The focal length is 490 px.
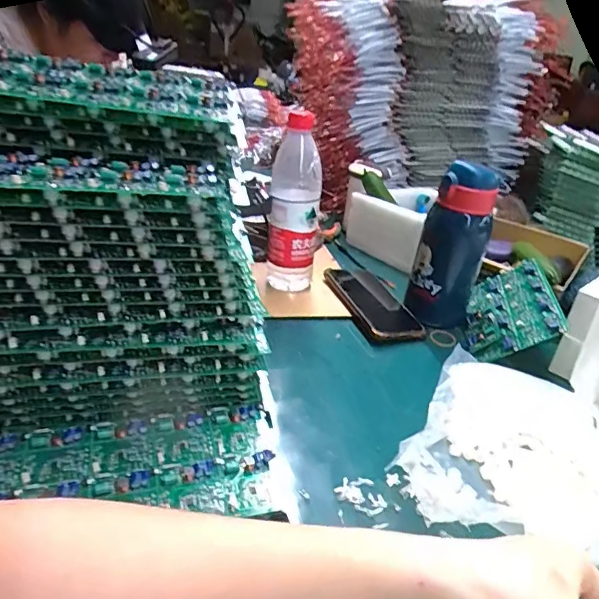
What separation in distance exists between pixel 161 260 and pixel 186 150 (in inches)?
5.01

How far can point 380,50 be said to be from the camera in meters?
0.882

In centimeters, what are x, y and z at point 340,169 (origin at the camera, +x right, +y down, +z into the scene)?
(8.9, -28.0, 106.2)

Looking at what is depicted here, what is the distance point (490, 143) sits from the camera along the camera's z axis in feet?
3.278

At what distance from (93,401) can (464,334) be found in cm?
44.4

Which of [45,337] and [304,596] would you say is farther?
[45,337]

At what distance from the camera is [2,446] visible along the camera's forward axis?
36.3 cm

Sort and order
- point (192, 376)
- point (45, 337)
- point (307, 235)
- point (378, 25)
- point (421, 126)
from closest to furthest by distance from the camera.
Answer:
point (45, 337) < point (192, 376) < point (307, 235) < point (378, 25) < point (421, 126)

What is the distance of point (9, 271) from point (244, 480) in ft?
0.748

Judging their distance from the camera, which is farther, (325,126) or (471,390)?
(325,126)

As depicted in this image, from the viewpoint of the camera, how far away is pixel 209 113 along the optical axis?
0.430 metres

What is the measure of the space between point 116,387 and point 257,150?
47.20 inches

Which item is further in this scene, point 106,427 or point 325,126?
point 325,126

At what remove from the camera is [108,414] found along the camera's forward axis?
419 mm

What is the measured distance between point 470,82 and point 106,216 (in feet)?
2.706

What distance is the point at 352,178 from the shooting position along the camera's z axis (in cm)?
92.3

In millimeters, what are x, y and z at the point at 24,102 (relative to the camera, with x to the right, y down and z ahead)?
(-218, -156, 391)

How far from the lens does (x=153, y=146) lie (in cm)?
44.5

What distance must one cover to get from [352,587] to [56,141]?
0.406 meters

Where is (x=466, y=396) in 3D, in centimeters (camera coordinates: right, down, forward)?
(16.9, 9.8, 49.8)

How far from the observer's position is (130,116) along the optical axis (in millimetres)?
415

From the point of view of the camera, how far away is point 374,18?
0.857 metres

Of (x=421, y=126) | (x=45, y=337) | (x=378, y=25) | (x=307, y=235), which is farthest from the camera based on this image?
(x=421, y=126)
